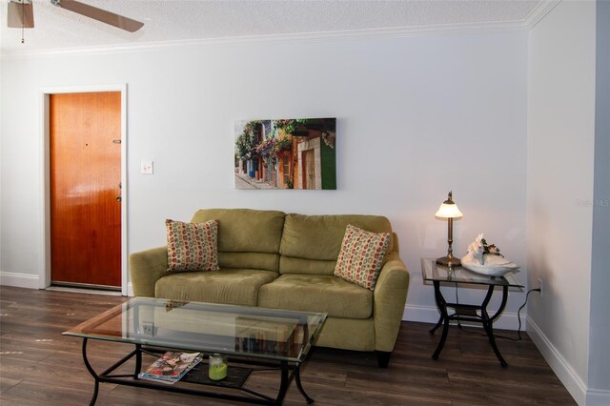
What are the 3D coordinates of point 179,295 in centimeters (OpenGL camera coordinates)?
(-89, -66, -296)

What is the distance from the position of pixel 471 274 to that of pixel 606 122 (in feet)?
3.92

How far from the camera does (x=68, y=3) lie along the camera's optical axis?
226cm

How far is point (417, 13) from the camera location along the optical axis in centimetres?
316

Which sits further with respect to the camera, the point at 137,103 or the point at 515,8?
the point at 137,103

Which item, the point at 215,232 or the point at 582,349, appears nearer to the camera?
the point at 582,349

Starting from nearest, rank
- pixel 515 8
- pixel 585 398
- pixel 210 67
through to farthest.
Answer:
1. pixel 585 398
2. pixel 515 8
3. pixel 210 67

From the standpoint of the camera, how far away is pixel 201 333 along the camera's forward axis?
2.08 metres

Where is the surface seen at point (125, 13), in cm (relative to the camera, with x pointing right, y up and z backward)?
(-139, 146, -322)

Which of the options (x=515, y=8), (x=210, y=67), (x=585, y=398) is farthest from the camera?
(x=210, y=67)

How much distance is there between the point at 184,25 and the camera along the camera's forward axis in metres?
3.46

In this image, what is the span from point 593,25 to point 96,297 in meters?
4.38

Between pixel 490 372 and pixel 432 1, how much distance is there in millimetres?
2527

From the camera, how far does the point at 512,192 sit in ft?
11.0

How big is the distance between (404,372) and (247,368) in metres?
1.02

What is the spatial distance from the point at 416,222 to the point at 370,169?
60 cm

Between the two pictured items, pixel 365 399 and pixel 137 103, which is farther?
pixel 137 103

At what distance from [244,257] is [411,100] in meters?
1.90

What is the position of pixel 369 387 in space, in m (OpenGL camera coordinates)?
(0.37, -1.06, -2.39)

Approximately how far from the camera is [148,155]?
404cm

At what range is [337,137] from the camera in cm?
362

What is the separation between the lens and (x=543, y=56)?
9.67ft

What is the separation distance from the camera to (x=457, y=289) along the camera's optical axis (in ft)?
11.4
